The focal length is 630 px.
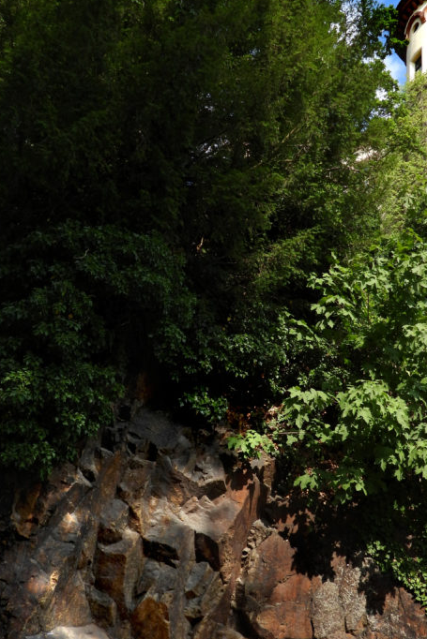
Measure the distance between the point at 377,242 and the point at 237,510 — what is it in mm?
4904

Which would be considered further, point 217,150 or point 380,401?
point 217,150

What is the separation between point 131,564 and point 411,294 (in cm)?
558

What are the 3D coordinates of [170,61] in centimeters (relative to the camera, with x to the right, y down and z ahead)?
(-64, -388, 970)

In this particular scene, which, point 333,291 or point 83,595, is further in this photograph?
point 333,291

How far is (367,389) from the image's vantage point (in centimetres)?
855

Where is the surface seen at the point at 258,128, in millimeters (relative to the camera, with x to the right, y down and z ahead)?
(765, -3200, 10672)

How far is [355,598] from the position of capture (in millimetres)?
9135

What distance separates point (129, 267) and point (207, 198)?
1.93 m

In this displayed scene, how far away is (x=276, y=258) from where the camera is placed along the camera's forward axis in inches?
447

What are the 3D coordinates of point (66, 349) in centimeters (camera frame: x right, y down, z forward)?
(-199, 41, 868)

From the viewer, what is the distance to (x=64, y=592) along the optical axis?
8397 millimetres

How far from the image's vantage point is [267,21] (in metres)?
11.2

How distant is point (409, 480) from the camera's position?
9841mm

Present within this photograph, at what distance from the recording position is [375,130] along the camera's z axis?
1230 cm

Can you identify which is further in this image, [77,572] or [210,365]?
[210,365]

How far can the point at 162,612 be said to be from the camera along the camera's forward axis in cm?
866

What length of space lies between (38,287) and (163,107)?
3313mm

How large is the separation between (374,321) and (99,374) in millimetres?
4190

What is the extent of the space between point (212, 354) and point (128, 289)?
6.06ft

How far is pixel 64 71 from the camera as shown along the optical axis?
30.7 feet
